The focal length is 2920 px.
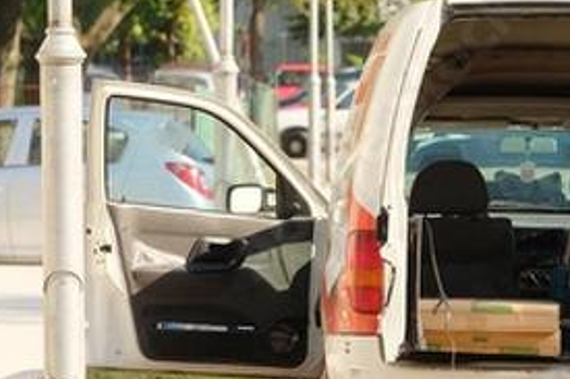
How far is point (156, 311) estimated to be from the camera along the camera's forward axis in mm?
12037

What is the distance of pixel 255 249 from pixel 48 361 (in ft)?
6.16

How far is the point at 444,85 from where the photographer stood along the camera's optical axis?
12.9 m

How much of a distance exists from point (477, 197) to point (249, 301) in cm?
105

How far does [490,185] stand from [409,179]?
0.44 m

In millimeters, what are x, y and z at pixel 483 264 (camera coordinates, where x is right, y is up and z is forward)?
(811, -305, 11897)

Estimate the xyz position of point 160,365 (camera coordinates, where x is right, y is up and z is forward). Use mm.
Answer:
(-507, -719, 11977)

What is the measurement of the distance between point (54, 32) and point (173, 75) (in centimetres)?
3656

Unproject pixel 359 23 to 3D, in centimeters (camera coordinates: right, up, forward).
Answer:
(196, 435, 7661)

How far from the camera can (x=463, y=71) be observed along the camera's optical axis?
12.7 m

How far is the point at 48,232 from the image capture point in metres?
10.4

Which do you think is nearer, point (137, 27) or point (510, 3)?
point (510, 3)

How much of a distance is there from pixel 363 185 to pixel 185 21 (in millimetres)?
57675

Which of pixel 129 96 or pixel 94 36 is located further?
pixel 94 36

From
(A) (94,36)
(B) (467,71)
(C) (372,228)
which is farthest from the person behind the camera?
(A) (94,36)

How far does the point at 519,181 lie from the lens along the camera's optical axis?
13.4 metres

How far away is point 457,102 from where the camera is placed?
13.1 m

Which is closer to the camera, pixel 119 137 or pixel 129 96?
pixel 129 96

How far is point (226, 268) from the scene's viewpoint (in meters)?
12.1

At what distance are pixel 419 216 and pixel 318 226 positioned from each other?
587 millimetres

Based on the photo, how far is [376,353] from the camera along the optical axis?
35.1 ft

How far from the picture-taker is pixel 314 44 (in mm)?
33650

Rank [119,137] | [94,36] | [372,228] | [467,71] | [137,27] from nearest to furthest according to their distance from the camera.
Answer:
[372,228]
[467,71]
[119,137]
[94,36]
[137,27]
